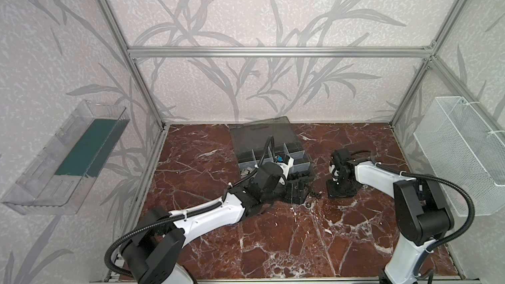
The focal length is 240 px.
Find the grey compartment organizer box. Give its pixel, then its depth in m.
(249, 151), 1.055 m
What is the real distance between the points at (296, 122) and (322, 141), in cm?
17.1
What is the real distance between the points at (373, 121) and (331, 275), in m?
0.794
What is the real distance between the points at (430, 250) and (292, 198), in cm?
35.1
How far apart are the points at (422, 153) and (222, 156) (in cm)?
79.4
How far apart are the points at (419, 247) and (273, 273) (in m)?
0.456
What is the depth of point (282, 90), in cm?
113.8
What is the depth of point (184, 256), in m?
0.838
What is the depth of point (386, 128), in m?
1.232
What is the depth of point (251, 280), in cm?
79.3
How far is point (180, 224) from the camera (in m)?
0.468
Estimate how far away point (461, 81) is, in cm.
86.1
